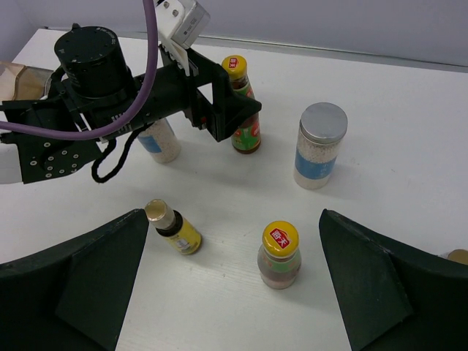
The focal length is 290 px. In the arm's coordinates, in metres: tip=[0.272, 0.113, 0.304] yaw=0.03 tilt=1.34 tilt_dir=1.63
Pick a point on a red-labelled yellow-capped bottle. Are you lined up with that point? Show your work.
Red-labelled yellow-capped bottle: pixel (279, 257)
Spot straight below the gripper: (261, 285)
Gap right in the image: about 0.026 m
Gap up in the image: about 0.002 m
Image right, in the arm's axes = (cos(yaw), sin(yaw)) = (cos(0.03), sin(0.03)) = (1.000, 0.030)
Image up, in the arm's axes = (-sin(yaw), cos(yaw)) = (-0.030, 1.000)
Move = gap right * image right + gap up * image up = 0.026 * (1.000, 0.030) + 0.002 * (-0.030, 1.000) = (0.026, 0.003) m
Goal = tip + move = (0.272, 0.113) + (0.026, 0.003) = (0.298, 0.116) m
Length of the move = sqrt(0.026^2 + 0.003^2) = 0.026 m
Lined up (within 0.02 m)? 0.026 >= 0.02, so no
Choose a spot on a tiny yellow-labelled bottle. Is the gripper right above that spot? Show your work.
Tiny yellow-labelled bottle: pixel (176, 229)
Spot straight below the gripper: (261, 285)
Gap right in the image: about -0.097 m
Gap up in the image: about 0.055 m
Image right, in the arm's axes = (cos(yaw), sin(yaw)) = (cos(0.03), sin(0.03)) = (1.000, 0.030)
Image up, in the arm's axes = (-sin(yaw), cos(yaw)) = (-0.030, 1.000)
Move = gap right * image right + gap up * image up = -0.097 * (1.000, 0.030) + 0.055 * (-0.030, 1.000) = (-0.099, 0.052) m
Goal = tip + move = (0.272, 0.113) + (-0.099, 0.052) = (0.173, 0.165) m
Length of the move = sqrt((-0.099)^2 + 0.052^2) = 0.112 m
Lined up (within 0.02 m)? 0.112 >= 0.02, so no
